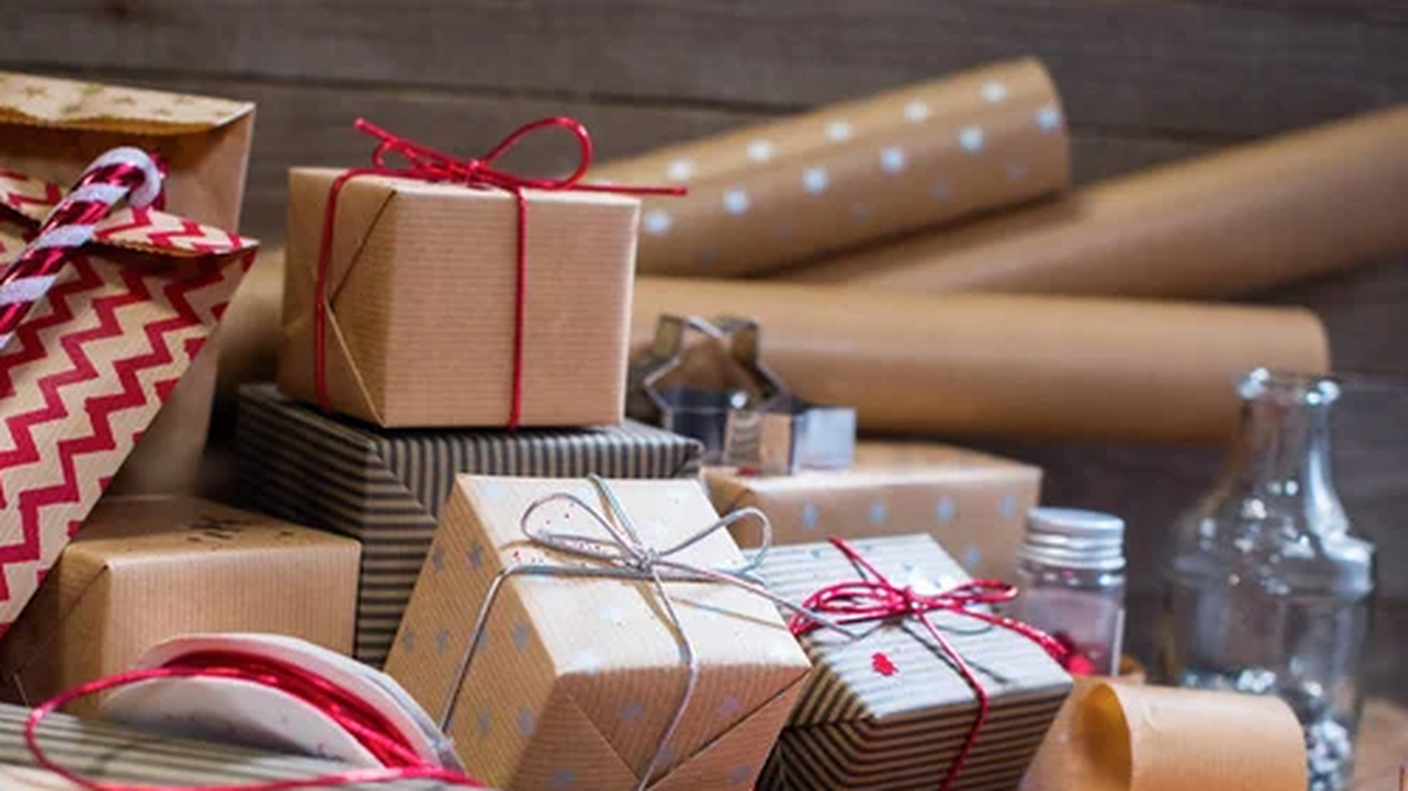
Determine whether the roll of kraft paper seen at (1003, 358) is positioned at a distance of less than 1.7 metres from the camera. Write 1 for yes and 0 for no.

1

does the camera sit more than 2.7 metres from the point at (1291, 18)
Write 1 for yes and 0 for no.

0

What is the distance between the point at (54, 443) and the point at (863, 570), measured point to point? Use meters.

~0.27 metres

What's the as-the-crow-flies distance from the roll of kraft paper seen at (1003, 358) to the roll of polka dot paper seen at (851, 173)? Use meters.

~0.09 metres

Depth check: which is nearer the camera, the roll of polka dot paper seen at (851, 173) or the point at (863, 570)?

the point at (863, 570)

